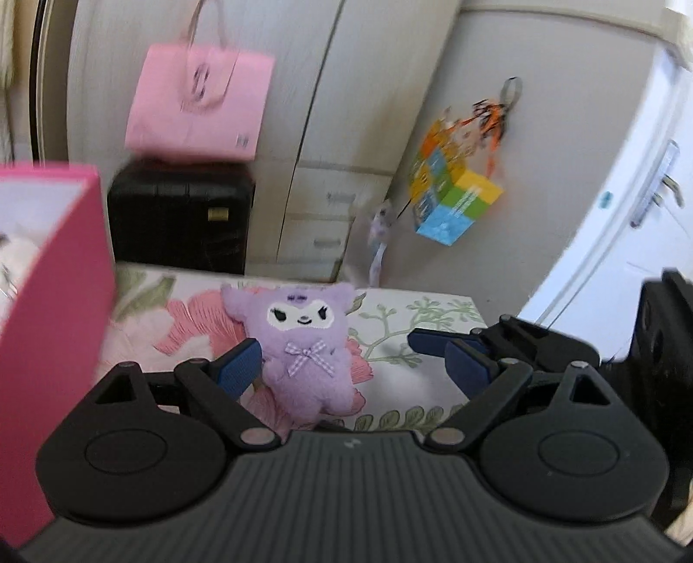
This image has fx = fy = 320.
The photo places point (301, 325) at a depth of 8.6 inches.
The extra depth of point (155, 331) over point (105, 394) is 5.5 inches.
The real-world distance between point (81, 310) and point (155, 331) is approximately 2.8 inches.
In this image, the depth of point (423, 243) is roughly 36.4 inches.
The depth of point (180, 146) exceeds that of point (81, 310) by 18.3 inches.
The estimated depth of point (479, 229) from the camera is 28.0 inches.
